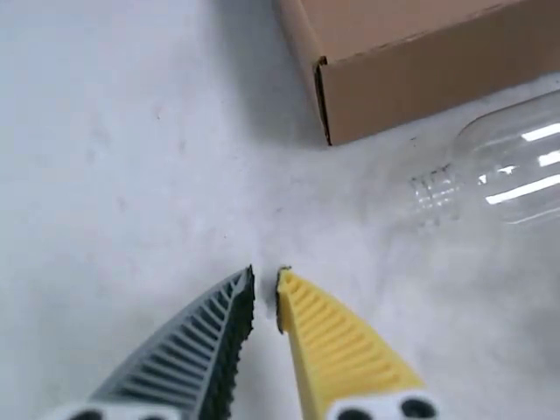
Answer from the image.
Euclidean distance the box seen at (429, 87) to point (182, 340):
12.2 centimeters
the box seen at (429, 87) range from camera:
14.7 centimeters
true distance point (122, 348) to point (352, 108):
13.0 centimeters
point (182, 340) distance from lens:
9.4 centimeters
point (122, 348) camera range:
16.0 centimeters
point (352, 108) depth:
14.7 centimeters
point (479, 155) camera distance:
15.6 centimeters
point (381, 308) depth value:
14.4 centimeters
